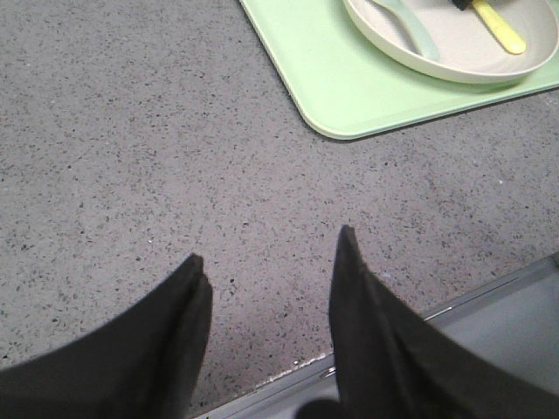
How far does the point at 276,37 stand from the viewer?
15.64 inches

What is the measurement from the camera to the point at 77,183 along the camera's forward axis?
292 mm

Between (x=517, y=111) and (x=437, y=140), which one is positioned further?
(x=517, y=111)

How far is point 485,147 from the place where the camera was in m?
0.366

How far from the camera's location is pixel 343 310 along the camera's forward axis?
11.5 centimetres

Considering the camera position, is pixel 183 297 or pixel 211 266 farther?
pixel 211 266

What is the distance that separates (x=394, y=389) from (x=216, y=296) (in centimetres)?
20.0

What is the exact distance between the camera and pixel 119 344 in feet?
0.244

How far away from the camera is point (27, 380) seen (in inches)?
2.47

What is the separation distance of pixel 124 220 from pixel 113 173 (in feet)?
0.127

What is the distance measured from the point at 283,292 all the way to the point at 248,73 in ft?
0.641

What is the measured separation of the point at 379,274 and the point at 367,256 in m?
0.015

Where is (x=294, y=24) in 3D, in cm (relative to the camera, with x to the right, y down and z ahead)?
(1.4, -15.9, 41.1)

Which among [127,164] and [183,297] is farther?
[127,164]

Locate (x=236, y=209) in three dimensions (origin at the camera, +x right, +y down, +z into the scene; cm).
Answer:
(-3.1, 1.4, 29.9)

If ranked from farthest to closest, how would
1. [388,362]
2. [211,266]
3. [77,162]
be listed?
[77,162]
[211,266]
[388,362]

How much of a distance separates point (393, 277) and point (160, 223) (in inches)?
6.30

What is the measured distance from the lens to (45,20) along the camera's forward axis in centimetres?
36.8

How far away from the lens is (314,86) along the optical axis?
1.216 ft

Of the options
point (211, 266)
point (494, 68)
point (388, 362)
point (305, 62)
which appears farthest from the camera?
point (494, 68)

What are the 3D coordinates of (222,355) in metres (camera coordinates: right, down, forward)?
(-0.033, 0.095, 0.248)

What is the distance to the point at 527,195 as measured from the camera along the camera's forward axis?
345mm
